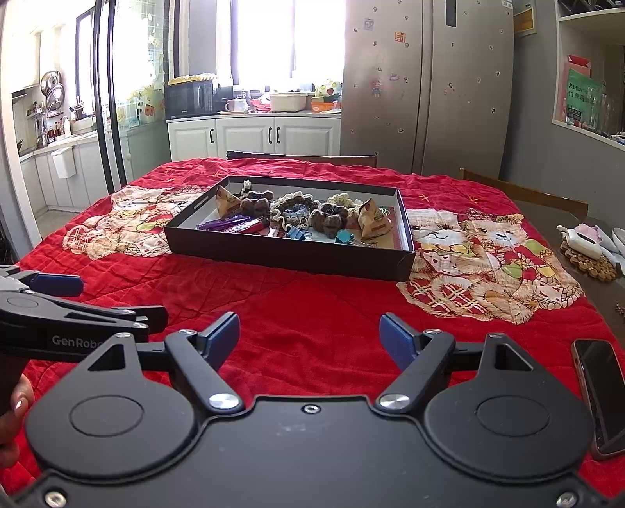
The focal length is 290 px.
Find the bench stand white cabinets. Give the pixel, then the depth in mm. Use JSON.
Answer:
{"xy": [254, 136], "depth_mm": 1881}

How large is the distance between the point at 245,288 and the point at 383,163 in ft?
4.353

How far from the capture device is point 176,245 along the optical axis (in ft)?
1.200

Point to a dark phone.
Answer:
(600, 395)

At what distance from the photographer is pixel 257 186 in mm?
532

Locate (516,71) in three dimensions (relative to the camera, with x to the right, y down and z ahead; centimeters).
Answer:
(113.8, -97.6, 108.8)

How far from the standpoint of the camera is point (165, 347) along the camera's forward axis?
8.0cm

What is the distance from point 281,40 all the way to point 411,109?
1.358m

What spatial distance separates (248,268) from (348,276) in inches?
4.78

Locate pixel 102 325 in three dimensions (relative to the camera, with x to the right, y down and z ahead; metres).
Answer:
(-0.100, 0.038, 0.109)

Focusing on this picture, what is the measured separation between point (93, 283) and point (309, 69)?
222.3 cm

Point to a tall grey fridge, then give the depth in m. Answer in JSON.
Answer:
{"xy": [428, 86], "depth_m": 1.208}

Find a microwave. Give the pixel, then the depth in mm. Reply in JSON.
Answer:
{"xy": [190, 99], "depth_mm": 1823}

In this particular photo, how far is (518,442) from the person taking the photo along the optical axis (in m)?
0.035

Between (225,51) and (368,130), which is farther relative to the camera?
(225,51)

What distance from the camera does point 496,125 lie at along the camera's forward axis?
1215 millimetres

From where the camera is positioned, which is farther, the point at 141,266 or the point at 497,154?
the point at 497,154

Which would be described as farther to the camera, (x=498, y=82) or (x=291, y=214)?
(x=498, y=82)

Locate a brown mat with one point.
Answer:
[588,262]

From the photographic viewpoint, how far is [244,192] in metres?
0.485

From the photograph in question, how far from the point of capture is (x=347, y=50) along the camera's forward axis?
1198 millimetres

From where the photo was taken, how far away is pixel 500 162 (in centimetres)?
130.6
